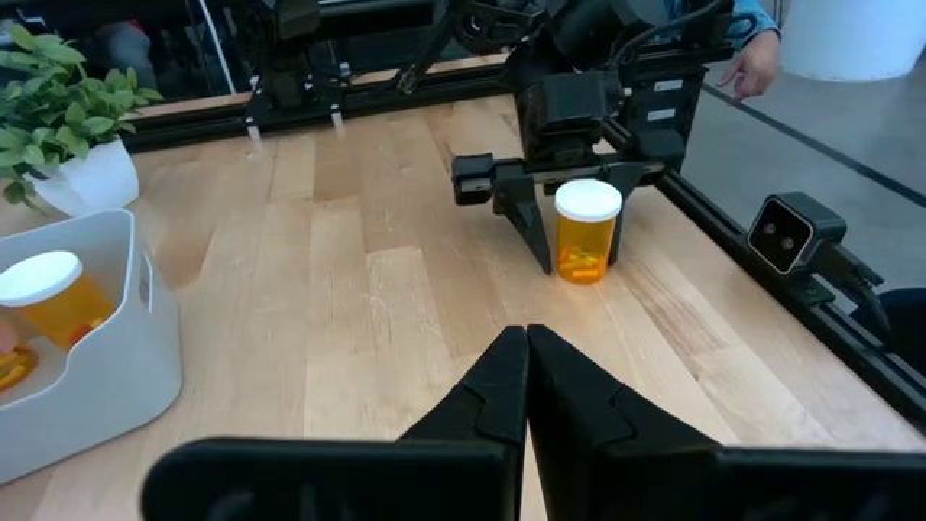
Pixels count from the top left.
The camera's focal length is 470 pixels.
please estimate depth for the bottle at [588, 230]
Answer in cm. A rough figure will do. 32 centimetres
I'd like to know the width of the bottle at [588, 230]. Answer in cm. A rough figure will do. 4 centimetres
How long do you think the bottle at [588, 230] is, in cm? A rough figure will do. 8 centimetres
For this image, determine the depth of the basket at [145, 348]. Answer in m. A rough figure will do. 0.26 metres
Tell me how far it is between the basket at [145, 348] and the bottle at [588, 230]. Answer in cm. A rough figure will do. 28 centimetres
